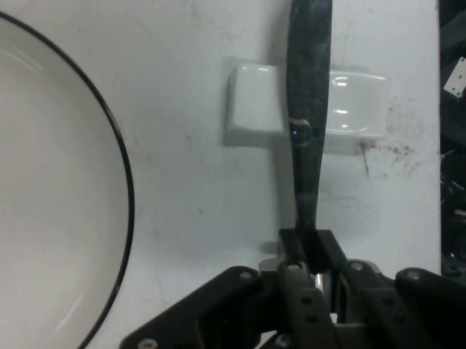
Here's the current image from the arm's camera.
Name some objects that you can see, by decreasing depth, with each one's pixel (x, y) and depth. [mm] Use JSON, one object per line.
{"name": "white plate", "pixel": [67, 195], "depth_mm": 209}
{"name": "white plate", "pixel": [358, 102], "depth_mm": 206}

